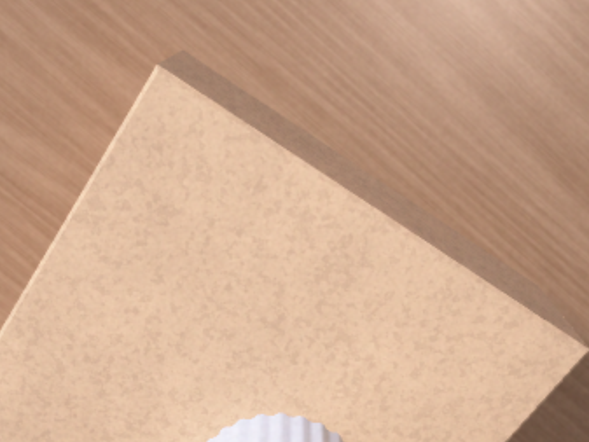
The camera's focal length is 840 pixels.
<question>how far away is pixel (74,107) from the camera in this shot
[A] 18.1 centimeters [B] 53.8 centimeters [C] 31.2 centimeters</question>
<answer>A</answer>
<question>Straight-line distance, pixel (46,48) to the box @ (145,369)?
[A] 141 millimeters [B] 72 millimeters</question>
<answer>B</answer>
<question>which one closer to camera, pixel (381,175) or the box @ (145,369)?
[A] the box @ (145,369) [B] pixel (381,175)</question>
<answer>A</answer>
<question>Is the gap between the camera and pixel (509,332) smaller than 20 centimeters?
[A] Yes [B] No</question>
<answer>A</answer>
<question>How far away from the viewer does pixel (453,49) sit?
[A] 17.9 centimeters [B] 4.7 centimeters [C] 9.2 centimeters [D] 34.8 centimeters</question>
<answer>A</answer>
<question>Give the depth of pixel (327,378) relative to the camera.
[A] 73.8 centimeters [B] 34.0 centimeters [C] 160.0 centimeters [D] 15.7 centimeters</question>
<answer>D</answer>
